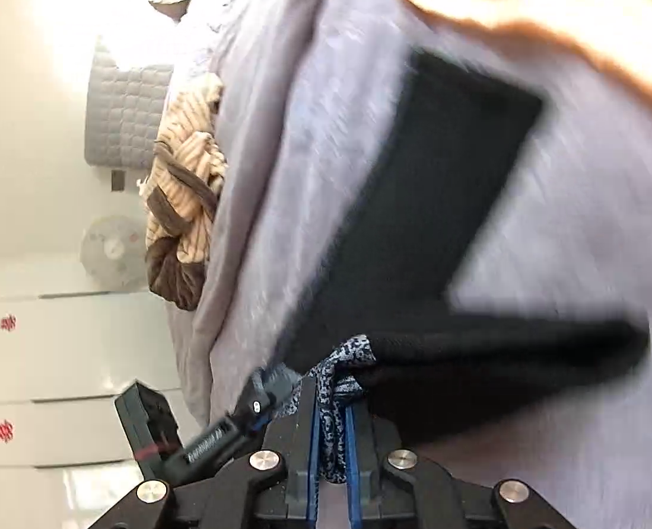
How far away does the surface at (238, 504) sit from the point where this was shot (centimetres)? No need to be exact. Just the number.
6
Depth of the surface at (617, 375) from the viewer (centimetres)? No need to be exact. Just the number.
14
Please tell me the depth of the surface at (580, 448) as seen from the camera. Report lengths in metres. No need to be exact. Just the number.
0.15
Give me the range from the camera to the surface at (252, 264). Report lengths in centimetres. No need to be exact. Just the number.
58
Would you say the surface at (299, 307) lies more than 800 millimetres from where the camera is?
No
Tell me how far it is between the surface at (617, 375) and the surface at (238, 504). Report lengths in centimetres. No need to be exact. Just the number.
19
